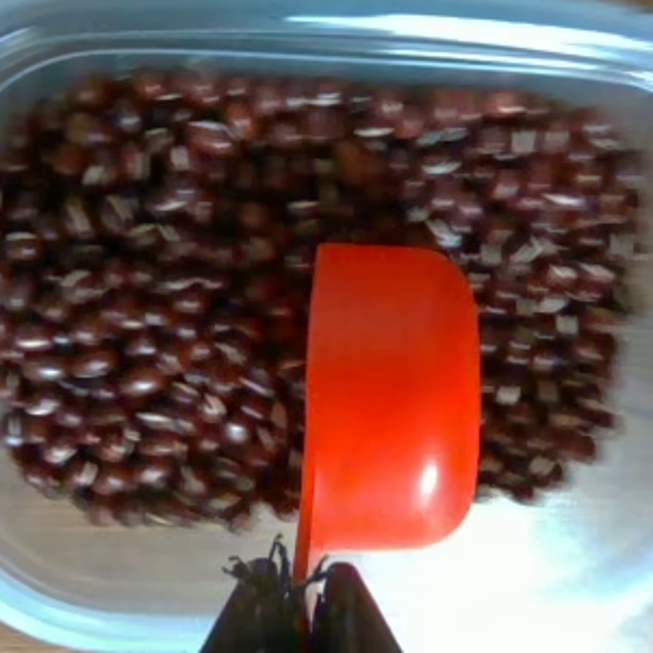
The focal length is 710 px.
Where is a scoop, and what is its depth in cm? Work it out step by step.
Pixel: (393, 311)
Opposite edges: (384, 548), (401, 249)
Span in pixels = √((401 - 384)² + (548 - 249)²) = 299 px
Real span ≈ 5.1 cm
Depth = focal length · real span / span in pixels = 710 · 5.1 / 299 = 12.1 cm
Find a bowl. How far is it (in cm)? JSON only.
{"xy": [567, 560], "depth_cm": 22.8}
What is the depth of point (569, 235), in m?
0.150
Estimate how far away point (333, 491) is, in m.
0.107
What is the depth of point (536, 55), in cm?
17.1
